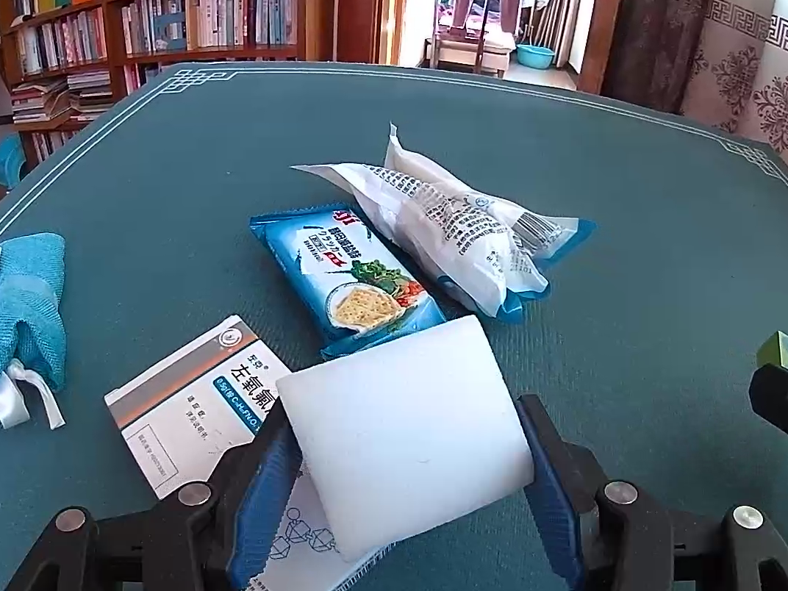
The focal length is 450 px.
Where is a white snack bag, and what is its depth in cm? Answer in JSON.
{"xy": [475, 242], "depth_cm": 17.3}
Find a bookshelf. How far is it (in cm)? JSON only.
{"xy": [287, 4], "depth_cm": 111.3}
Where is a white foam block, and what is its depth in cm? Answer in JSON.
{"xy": [409, 431], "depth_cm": 9.5}
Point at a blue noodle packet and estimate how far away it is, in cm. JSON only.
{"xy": [361, 295], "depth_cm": 17.7}
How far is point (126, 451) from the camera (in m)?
0.136
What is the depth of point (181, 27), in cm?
118.3
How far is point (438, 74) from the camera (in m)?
0.443
